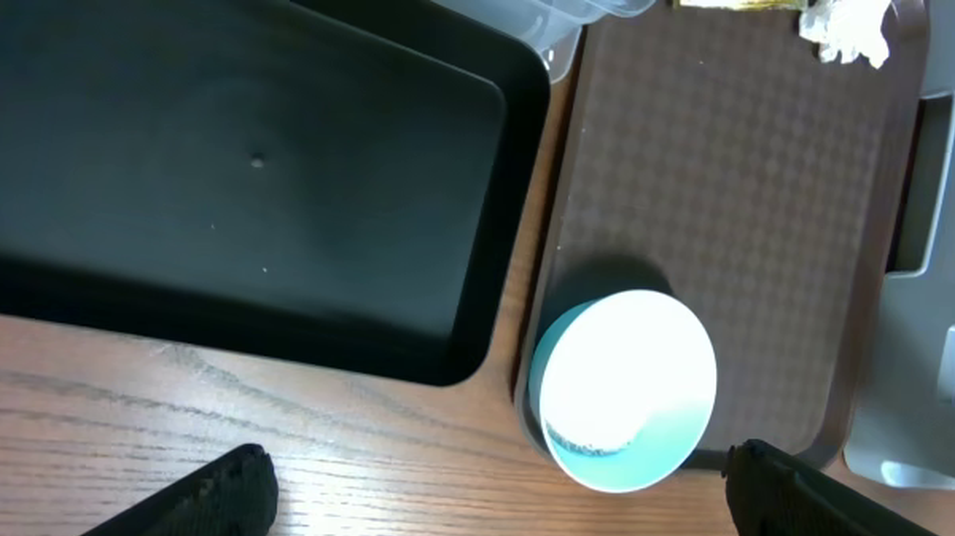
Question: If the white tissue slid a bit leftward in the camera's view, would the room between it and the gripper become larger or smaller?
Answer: smaller

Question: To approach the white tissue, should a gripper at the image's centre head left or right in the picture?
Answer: right

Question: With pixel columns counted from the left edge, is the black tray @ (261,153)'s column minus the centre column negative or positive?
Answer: negative

